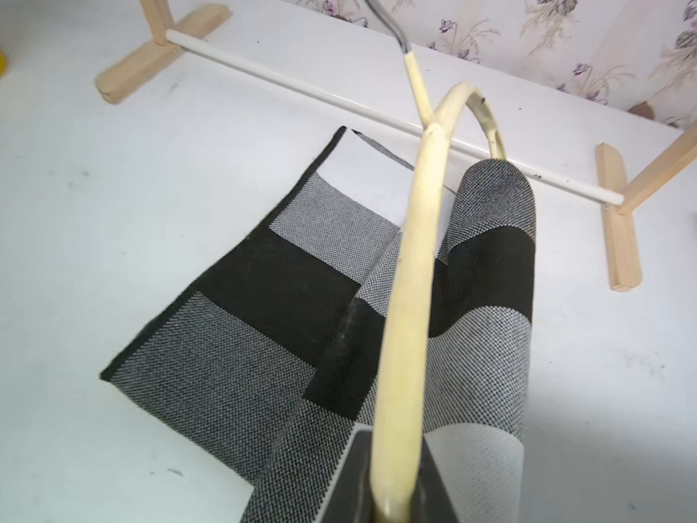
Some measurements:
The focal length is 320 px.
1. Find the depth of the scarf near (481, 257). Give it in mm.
221 millimetres
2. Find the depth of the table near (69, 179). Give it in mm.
325 millimetres
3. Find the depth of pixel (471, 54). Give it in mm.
527 millimetres
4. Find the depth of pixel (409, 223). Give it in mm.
103 millimetres
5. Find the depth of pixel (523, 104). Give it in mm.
460 millimetres
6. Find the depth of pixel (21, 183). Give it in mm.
319 millimetres
